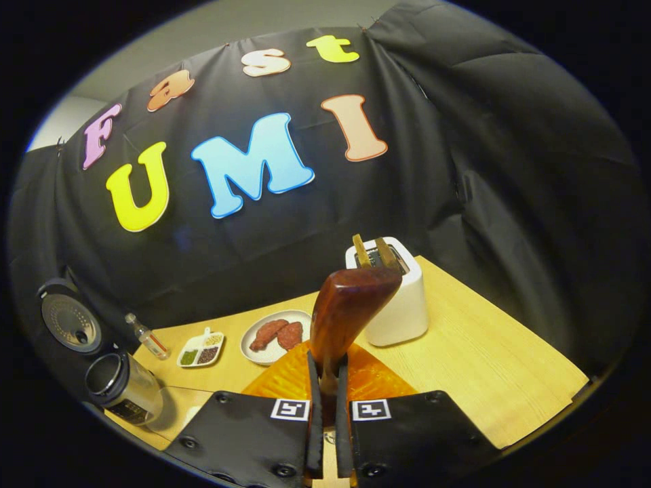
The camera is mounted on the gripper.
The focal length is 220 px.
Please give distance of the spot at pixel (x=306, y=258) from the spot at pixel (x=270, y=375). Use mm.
665
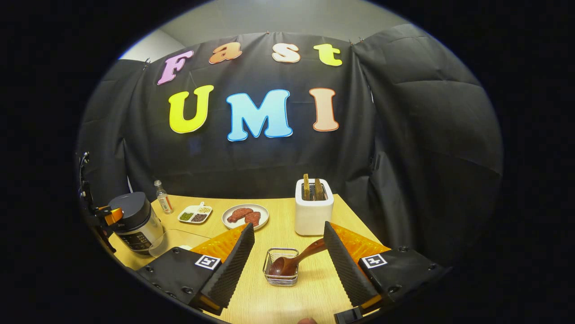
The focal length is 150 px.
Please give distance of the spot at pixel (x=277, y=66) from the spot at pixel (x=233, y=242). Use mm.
1023
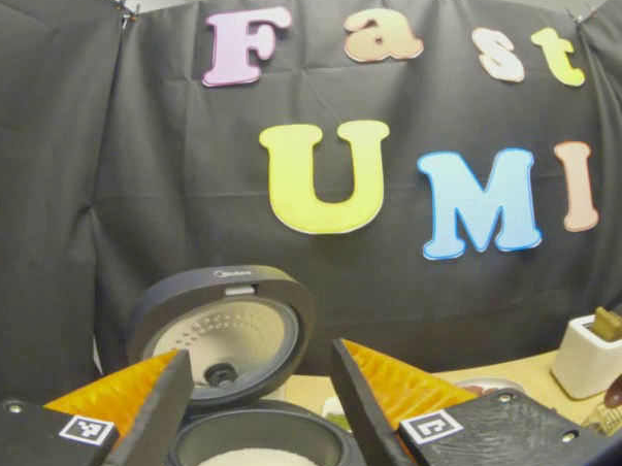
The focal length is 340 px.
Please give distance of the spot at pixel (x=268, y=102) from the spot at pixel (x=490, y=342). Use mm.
1074
